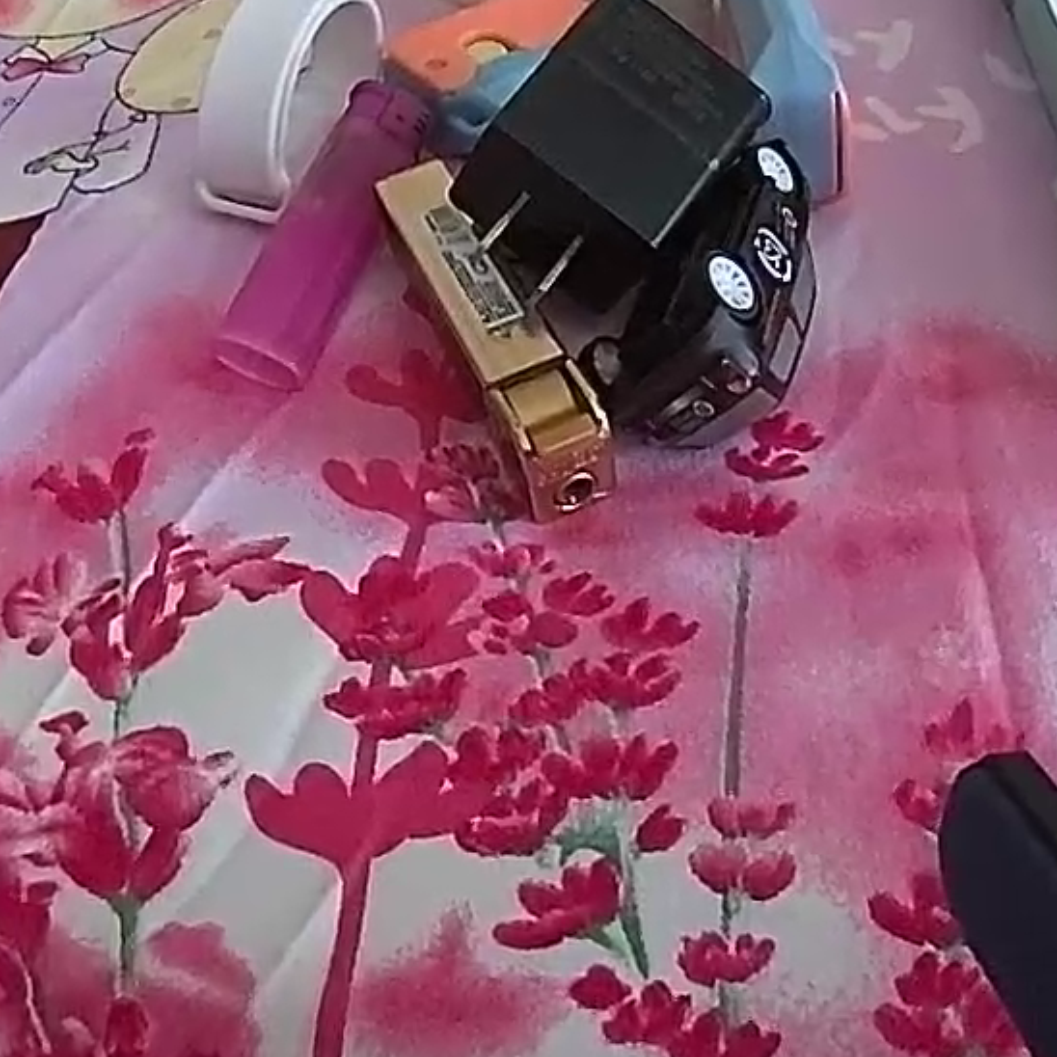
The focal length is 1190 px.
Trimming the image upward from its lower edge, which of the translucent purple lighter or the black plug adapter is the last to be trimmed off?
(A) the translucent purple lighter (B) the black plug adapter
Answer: B
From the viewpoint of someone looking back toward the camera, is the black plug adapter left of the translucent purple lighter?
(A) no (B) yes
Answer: B
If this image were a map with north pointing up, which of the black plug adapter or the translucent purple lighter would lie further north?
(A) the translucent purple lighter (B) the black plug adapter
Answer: B
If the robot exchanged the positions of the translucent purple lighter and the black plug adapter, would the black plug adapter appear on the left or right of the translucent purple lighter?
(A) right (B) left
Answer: B
